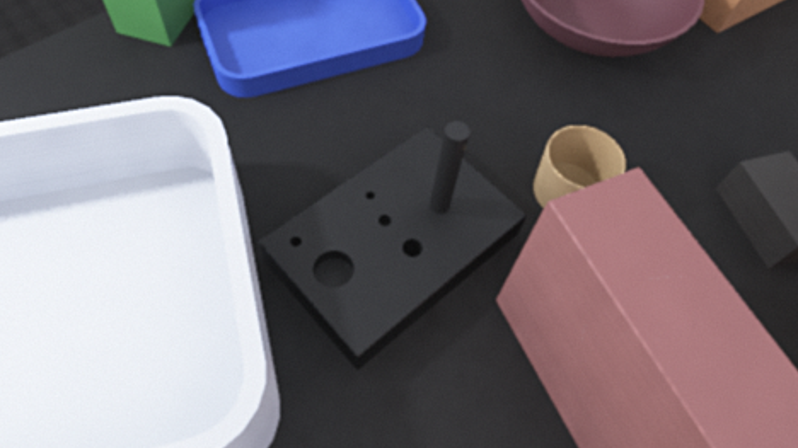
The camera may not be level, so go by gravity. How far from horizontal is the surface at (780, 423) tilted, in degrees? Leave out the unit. 0
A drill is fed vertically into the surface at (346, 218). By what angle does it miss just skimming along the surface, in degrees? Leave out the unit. 90
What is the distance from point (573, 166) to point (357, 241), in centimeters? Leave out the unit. 16
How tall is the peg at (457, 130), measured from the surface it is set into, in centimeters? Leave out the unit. 7
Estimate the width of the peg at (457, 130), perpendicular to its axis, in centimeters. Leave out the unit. 1
